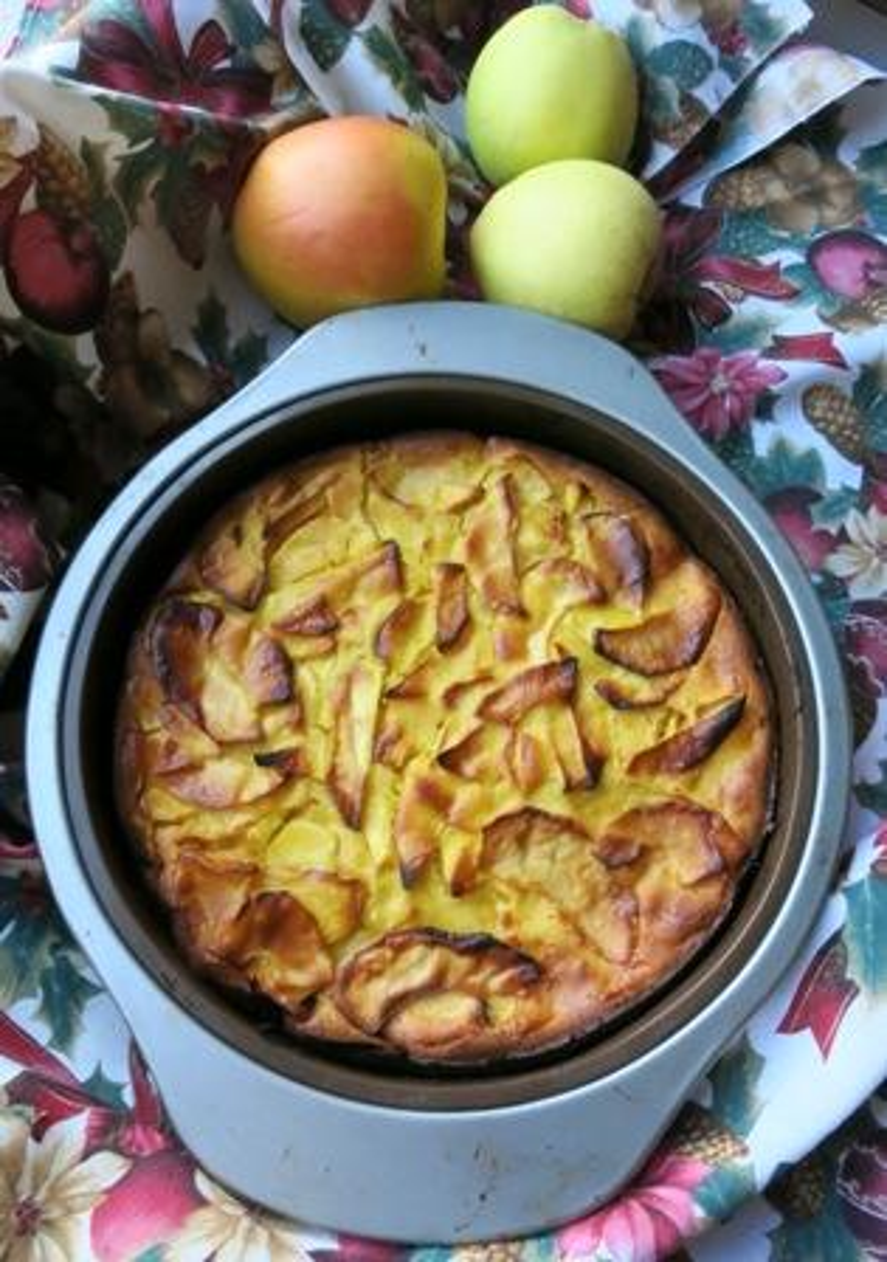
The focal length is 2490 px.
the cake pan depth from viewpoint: 81 cm
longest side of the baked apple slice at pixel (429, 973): 7 cm
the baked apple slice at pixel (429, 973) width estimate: 4 cm
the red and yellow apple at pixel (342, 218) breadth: 8 cm
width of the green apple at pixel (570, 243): 7 cm
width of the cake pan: 27 cm
